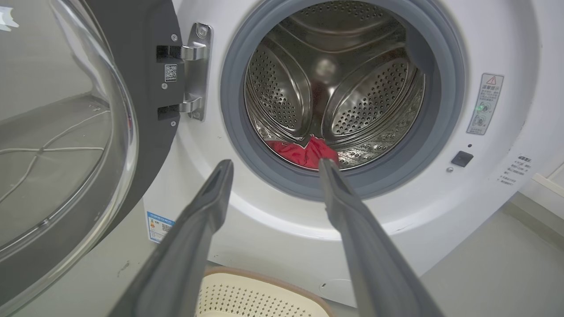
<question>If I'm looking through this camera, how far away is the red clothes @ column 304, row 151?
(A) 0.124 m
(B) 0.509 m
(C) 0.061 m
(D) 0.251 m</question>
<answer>(B)</answer>
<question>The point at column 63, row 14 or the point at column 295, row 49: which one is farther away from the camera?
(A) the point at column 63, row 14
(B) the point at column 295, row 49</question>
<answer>(B)</answer>
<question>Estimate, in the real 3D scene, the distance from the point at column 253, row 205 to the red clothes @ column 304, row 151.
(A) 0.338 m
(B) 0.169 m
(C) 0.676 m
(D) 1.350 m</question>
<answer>(B)</answer>
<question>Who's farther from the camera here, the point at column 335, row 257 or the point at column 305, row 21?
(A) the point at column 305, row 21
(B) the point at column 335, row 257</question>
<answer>(A)</answer>
